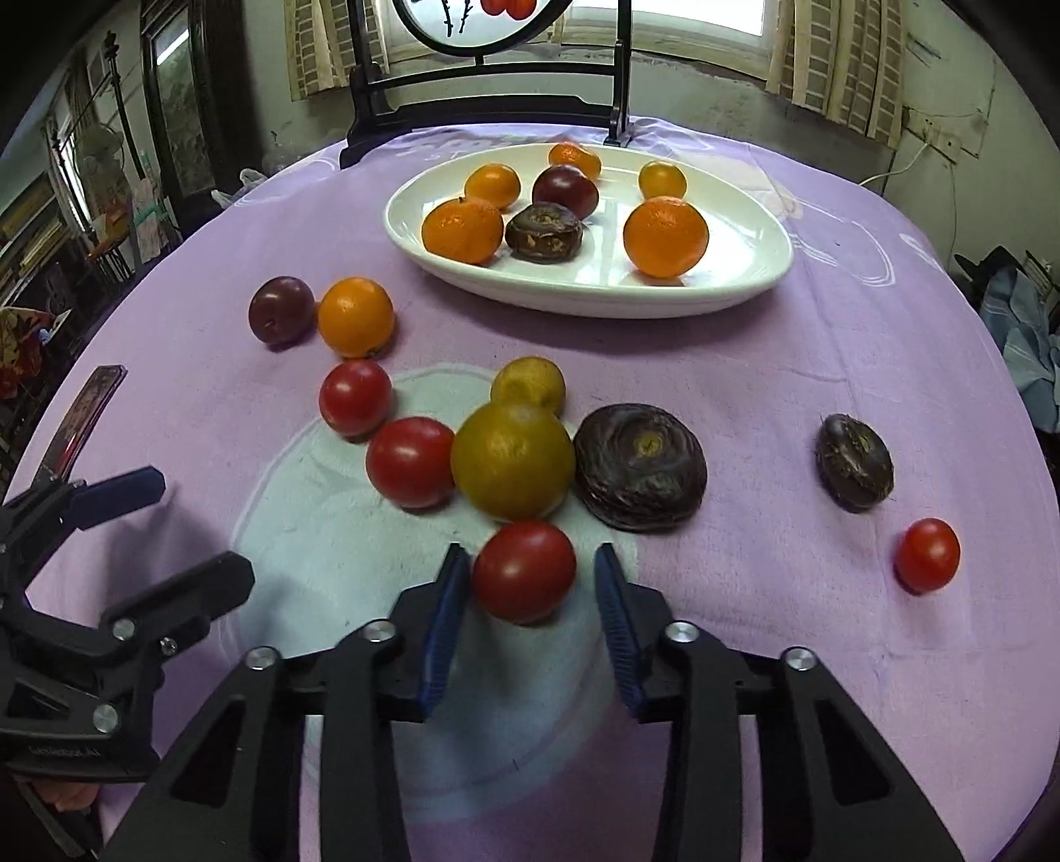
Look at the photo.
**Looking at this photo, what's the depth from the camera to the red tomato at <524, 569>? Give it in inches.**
About 4.0 inches from the camera.

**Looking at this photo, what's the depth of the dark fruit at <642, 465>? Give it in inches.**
About 4.8 inches from the camera.

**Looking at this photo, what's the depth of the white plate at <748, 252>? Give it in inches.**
About 8.3 inches from the camera.

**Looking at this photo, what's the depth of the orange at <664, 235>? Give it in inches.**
About 6.6 inches from the camera.

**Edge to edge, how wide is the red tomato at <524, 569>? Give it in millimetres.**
My estimate is 30 millimetres.

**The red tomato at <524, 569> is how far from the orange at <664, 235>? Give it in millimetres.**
162 millimetres

